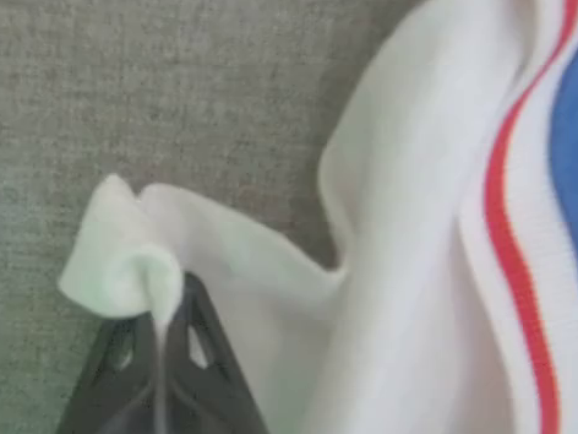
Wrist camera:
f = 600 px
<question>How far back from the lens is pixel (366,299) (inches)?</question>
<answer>3.4</answer>
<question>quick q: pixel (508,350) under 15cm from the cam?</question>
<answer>Yes</answer>
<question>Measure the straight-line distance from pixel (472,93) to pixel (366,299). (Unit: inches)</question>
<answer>1.2</answer>
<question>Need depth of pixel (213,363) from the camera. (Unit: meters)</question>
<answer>0.080</answer>
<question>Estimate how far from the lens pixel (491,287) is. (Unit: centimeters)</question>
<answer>10.1</answer>
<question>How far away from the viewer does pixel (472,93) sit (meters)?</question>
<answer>0.086</answer>
